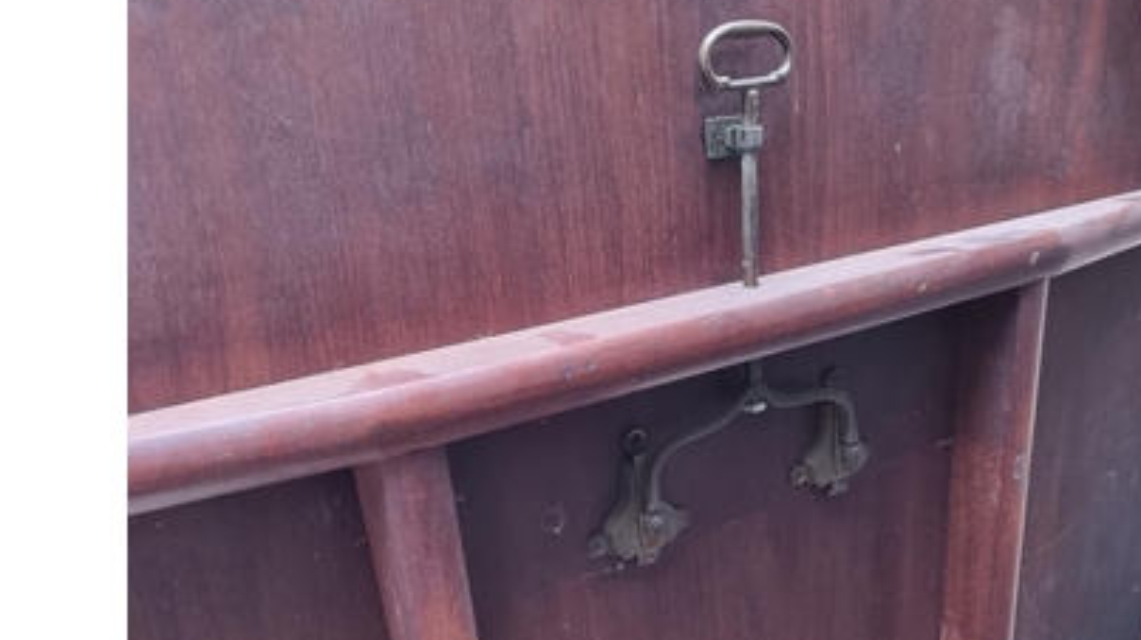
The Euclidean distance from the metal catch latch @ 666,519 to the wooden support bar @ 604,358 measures 6.6 inches.
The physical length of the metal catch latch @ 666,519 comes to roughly 7.3 inches.
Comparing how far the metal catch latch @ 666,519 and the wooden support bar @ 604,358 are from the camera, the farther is the metal catch latch.
